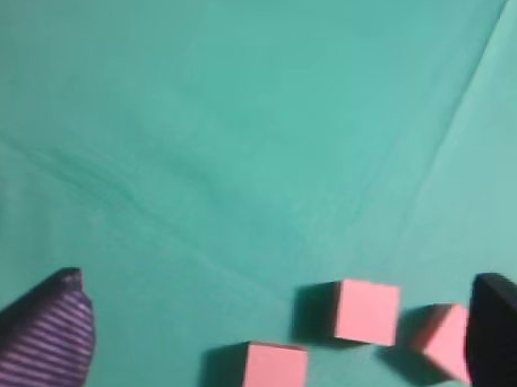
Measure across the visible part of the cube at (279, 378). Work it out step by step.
Physical span: about 3.0 cm
Opposite edges: (245, 374), (304, 381)
Span in pixels = sqrt((304 - 245)^2 + (381 - 374)^2) = 59 px
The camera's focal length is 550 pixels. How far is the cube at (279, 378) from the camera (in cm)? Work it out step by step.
Distance from the camera = focal length * physical span / span in pixels = 550 * 3.0 / 59 = 28.0 cm
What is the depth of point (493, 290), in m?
0.105
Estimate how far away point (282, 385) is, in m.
0.280
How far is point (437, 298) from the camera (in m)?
0.321
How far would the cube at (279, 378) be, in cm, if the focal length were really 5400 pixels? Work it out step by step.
Distance from the camera = focal length * physical span / span in pixels = 5400 * 3.0 / 59 = 274.6 cm
